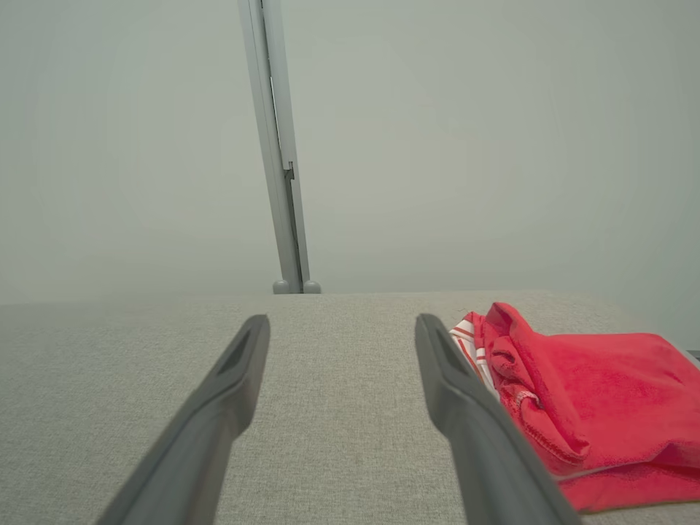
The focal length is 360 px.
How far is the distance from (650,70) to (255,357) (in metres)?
0.84

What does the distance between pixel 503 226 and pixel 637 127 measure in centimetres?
27.7

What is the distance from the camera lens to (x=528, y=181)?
2.371 ft

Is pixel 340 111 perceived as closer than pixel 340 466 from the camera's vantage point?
No

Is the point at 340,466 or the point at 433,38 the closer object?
the point at 340,466

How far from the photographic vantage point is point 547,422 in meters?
0.23

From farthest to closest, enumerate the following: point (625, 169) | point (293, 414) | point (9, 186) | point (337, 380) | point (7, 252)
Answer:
point (7, 252), point (9, 186), point (625, 169), point (337, 380), point (293, 414)

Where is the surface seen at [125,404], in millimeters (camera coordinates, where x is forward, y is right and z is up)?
(298, -198, -124)

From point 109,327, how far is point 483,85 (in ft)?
2.30

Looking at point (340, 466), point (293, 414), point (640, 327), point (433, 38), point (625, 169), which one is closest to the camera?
point (340, 466)

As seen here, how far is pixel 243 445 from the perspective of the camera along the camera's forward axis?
25.5 centimetres

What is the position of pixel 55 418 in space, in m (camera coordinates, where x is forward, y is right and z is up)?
(0.285, -0.256, -0.134)

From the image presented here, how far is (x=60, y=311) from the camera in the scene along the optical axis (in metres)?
0.50

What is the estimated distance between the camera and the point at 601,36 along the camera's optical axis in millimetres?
623

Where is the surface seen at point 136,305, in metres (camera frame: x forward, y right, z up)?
(0.499, -0.308, -0.062)

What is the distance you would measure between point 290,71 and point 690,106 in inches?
27.88

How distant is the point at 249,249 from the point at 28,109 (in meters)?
0.53

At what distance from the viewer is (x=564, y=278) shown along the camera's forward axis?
79.5cm

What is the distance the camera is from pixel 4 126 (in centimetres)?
73.6

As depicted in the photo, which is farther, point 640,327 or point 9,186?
point 9,186

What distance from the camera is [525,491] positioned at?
0.186ft

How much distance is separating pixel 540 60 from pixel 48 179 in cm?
102.0

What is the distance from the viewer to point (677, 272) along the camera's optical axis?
770mm
